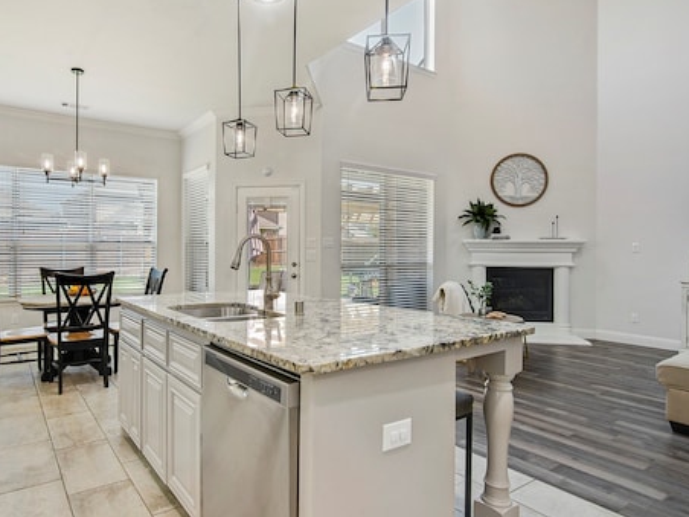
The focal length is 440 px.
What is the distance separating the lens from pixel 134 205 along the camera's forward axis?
5981mm

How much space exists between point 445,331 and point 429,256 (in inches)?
210

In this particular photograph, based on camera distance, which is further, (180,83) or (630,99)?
(630,99)

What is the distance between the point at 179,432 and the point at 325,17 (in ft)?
9.73

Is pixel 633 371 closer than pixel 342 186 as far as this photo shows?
Yes

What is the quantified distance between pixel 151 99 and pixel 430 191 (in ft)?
13.7

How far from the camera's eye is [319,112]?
17.6 ft

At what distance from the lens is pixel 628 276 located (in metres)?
6.21

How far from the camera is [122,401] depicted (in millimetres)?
2786

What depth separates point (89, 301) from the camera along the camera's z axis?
4328mm

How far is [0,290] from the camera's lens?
4.91 m

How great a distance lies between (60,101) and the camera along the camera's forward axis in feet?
15.8

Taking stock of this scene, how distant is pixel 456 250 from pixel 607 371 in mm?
2787

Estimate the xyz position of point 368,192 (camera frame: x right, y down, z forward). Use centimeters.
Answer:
(29, -89, 614)

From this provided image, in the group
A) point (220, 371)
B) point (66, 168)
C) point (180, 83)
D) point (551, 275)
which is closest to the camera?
point (220, 371)

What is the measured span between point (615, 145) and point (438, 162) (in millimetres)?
2220

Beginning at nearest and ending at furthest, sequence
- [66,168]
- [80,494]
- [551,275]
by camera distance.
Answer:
[80,494] < [66,168] < [551,275]

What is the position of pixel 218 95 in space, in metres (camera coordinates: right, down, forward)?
(-1.43, -1.83, 4.85)

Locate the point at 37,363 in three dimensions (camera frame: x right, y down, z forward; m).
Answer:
(-3.39, 1.16, 4.52)

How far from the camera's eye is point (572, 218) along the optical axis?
261 inches

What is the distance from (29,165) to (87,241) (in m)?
1.15

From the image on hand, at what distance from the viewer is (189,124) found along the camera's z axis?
587 centimetres

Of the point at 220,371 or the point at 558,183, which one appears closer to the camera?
the point at 220,371
